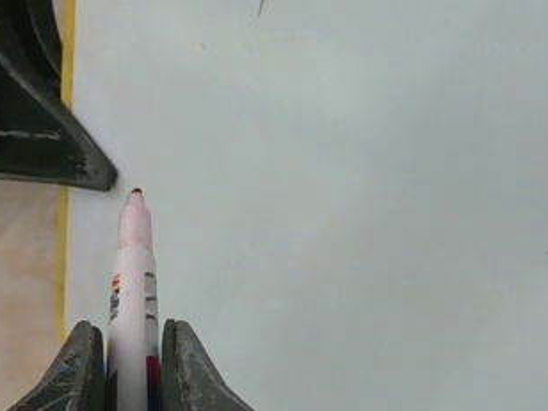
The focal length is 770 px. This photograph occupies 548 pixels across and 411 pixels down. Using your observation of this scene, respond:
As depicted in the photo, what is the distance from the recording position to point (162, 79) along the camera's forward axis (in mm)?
353

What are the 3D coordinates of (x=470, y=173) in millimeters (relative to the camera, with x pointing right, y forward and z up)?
(70, 296, 11)

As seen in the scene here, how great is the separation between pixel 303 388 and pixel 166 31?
0.18 meters

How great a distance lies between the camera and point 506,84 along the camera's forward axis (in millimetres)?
281

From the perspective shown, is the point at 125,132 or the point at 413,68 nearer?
the point at 413,68

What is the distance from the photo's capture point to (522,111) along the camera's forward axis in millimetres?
281

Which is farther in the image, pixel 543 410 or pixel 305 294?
pixel 305 294

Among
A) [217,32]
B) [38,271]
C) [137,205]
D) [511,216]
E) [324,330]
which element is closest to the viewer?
[137,205]

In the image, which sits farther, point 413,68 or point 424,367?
point 424,367

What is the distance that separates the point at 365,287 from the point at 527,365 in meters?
0.07

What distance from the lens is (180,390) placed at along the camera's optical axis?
0.11m

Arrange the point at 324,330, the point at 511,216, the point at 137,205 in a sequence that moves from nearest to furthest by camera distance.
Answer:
the point at 137,205
the point at 511,216
the point at 324,330

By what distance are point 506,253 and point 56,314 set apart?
0.948 feet

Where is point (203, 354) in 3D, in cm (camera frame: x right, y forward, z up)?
(-1.2, 12.4, -2.4)

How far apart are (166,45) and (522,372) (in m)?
0.20

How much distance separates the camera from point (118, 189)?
382 mm

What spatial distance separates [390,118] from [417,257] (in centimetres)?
5.7

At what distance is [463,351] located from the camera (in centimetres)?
32.2

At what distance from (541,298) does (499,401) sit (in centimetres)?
5.1

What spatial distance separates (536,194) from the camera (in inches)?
11.27

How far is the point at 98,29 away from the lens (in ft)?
1.18

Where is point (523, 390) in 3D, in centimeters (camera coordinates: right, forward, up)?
(9.6, 31.4, -7.3)

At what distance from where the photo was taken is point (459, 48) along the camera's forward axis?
0.28 meters
